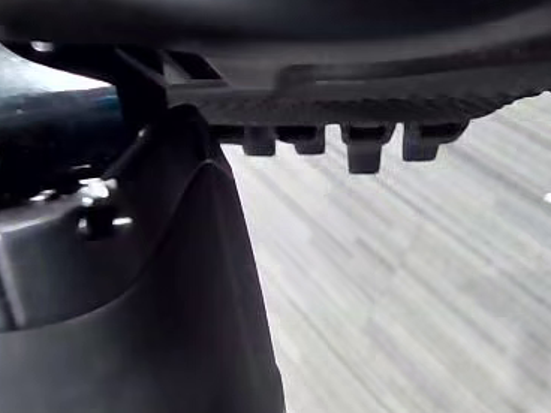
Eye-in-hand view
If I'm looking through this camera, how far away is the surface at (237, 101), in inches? Looks like 3.0 in.
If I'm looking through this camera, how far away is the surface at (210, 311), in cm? I'd estimate 6.5 cm.
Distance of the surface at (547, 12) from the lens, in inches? 1.9 in.
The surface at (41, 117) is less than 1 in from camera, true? no
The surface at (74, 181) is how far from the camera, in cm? Around 6.2 cm.
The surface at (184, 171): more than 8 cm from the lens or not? no
